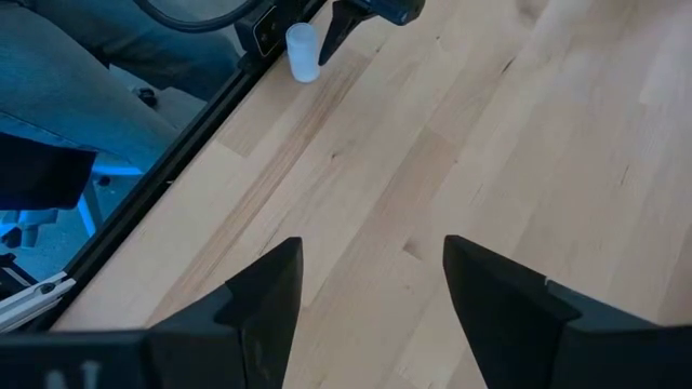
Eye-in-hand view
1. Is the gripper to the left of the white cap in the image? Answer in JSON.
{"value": false}
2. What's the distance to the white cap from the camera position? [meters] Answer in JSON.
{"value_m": 0.355}
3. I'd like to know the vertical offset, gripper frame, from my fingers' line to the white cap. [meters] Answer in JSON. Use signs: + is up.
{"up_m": 0.081}
